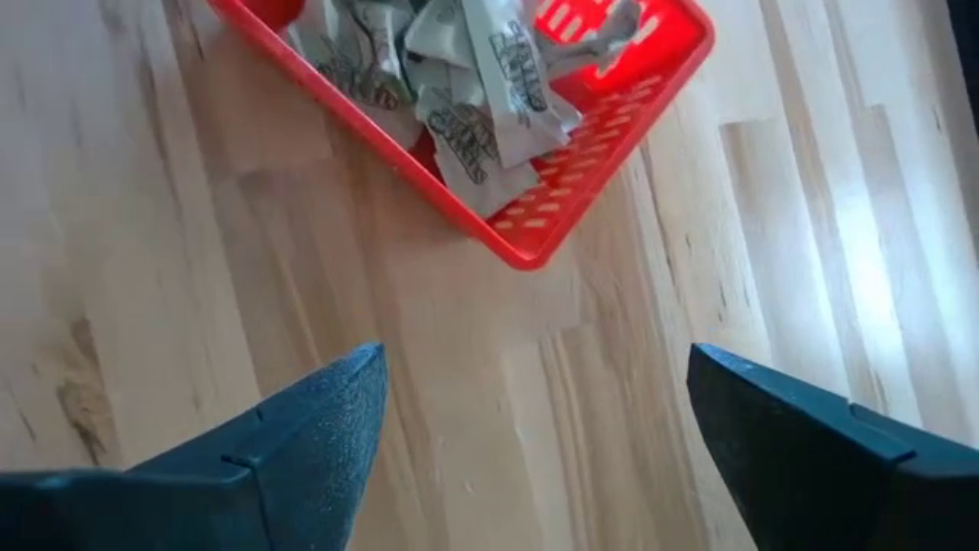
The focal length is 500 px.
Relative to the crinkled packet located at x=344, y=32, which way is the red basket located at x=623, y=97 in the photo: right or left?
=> right
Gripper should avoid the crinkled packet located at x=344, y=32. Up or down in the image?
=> down
